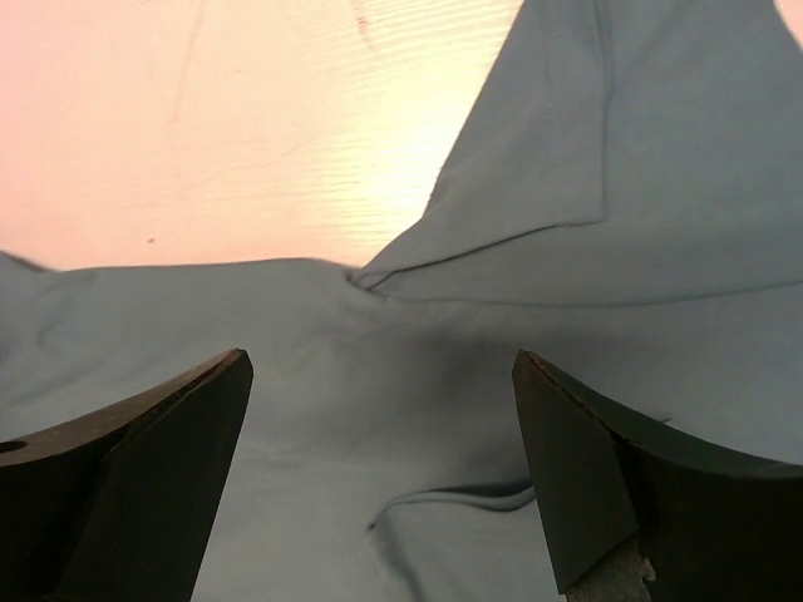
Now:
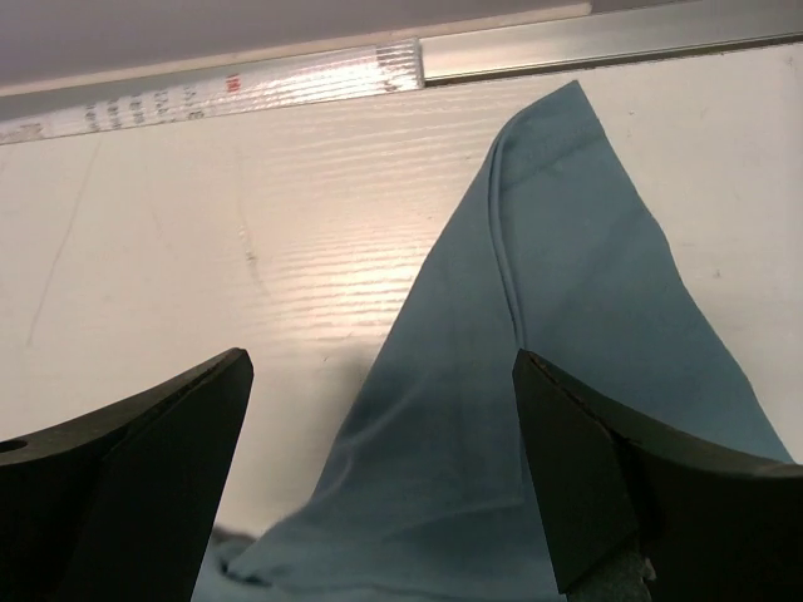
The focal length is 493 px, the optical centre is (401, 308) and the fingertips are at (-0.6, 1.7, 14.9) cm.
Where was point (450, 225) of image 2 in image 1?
out of view
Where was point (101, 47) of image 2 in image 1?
out of view
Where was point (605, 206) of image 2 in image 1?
out of view
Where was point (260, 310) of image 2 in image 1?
[372, 70]
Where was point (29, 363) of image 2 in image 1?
[179, 134]
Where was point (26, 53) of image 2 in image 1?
out of view
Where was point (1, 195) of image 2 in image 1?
out of view
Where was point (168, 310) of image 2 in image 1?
[291, 77]
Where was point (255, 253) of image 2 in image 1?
[365, 18]
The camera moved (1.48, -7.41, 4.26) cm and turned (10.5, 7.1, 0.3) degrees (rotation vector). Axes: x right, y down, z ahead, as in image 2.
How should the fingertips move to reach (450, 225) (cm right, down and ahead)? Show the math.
Same point in image 1: out of view, so can't triangulate
Depth ≈ 20.3 cm
Right of the camera = (x − centre x) × depth ÷ focal length = (450 − 401) × 20.3 ÷ 493 = 2.0 cm
Down from the camera = (y − centre y) × depth ÷ focal length = (225 − 308) × 20.3 ÷ 493 = -3.4 cm
Offset = (right, down, depth) − fingertips = (2.0, -3.4, 20.3) − (-0.6, 1.7, 14.9) = (2.6, -5.1, 5.4) cm
Between the fingers? no
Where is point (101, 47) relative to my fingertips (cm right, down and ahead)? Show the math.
Same point in image 1: out of view, so can't triangulate
Depth ≈ 22.8 cm
Right of the camera ≈ -14.1 cm
Down from the camera ≈ -12.3 cm
Offset = (right, down, depth) − fingertips = (-14.1, -12.3, 22.8) − (-0.6, 1.7, 14.9) = (-13.5, -14.0, 7.9) cm
Between the fingers? no
